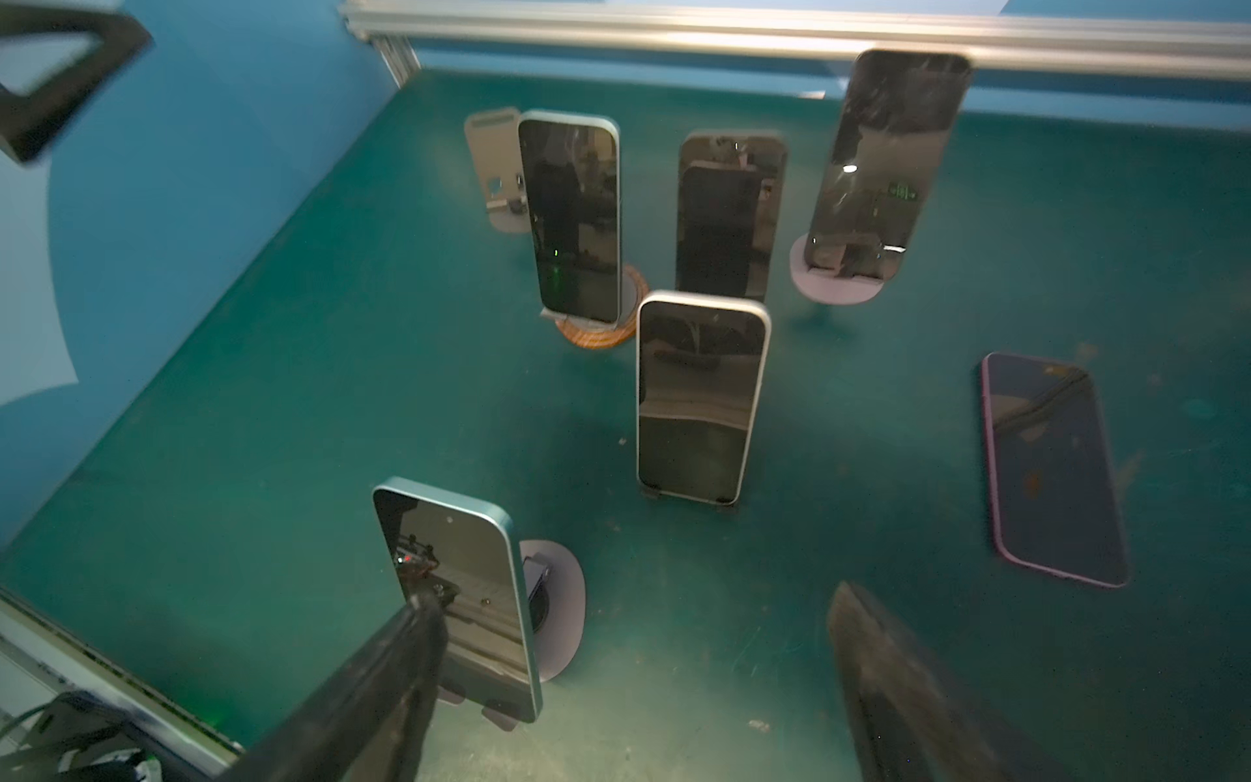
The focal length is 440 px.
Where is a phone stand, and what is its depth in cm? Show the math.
Position in the image: (827, 289)
Edges: (789, 254), (864, 301)
Size in pixels = √((864 - 789)² + (301 - 254)²) = 89 px
Real size ≈ 7.7 cm
Depth = focal length × real size / size in pixels = 440 × 7.7 / 89 = 38.1 cm
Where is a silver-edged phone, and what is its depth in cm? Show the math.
Position in the image: (571, 144)
Edges: (568, 113), (572, 316)
Size in pixels = √((572 - 568)² + (316 - 113)²) = 203 px
Real size ≈ 14.0 cm
Depth = focal length × real size / size in pixels = 440 × 14.0 / 203 = 30.3 cm
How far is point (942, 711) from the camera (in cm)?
6.1
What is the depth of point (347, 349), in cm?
43.4
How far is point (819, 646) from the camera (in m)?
0.28
